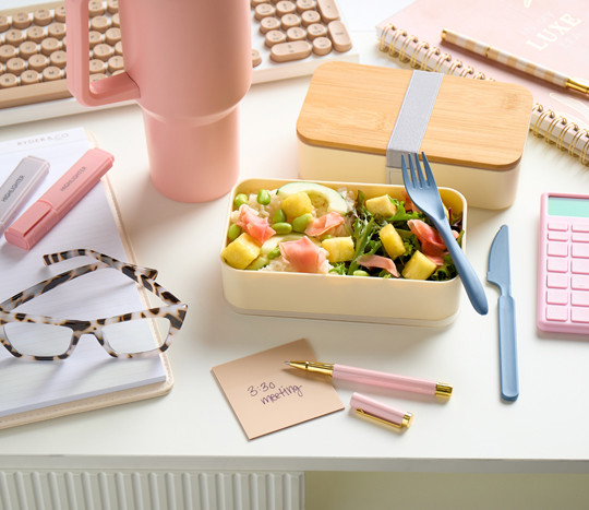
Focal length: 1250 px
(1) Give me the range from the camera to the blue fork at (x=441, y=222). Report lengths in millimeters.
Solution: The depth is 978 millimeters.
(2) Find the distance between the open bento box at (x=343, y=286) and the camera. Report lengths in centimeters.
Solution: 96.6 centimeters from the camera.
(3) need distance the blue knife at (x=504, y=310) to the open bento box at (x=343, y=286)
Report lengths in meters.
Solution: Around 0.135 meters.
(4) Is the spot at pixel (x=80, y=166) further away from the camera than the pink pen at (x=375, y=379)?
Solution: Yes.
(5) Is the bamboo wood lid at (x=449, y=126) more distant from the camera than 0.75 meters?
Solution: Yes.
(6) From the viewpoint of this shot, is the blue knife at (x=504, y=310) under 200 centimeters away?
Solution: Yes.
